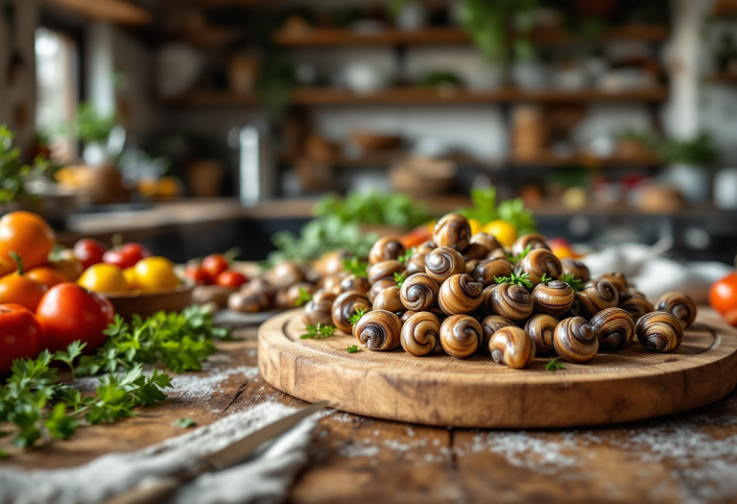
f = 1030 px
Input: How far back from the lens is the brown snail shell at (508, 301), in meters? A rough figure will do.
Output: The depth is 0.76m.
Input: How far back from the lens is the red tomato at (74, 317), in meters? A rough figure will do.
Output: The depth is 0.85m.
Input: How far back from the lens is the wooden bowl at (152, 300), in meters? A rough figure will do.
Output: The depth is 0.97m.
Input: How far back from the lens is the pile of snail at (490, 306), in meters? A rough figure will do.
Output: The depth is 0.78m.
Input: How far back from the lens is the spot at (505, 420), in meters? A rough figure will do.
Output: The depth is 0.71m.
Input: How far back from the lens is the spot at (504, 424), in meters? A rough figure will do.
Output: The depth is 0.71m.
